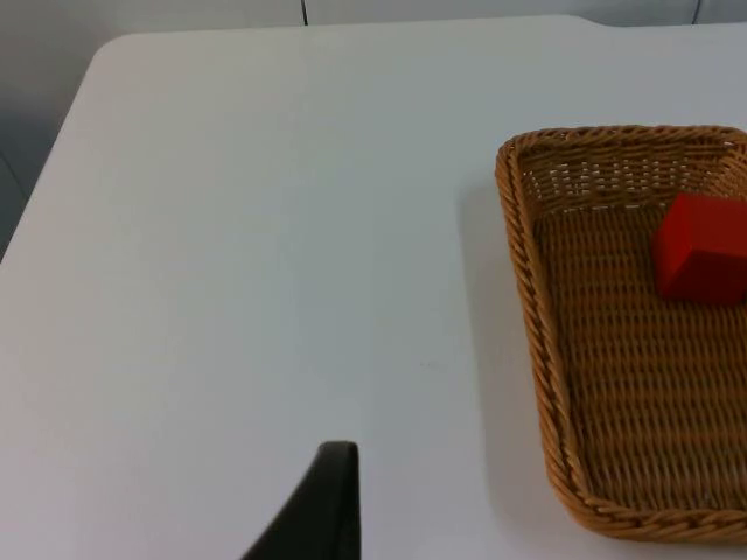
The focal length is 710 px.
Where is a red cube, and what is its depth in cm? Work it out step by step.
Pixel: (700, 249)
Edges: (699, 195), (699, 302)
Apparent size = 302 − 195 = 107 px
Real size ≈ 7.0 cm
Depth = focal length × real size ÷ apparent size = 710 × 7.0 ÷ 107 = 46.4 cm
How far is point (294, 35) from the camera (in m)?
0.749
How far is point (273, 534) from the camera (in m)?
0.113
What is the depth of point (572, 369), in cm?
45.2
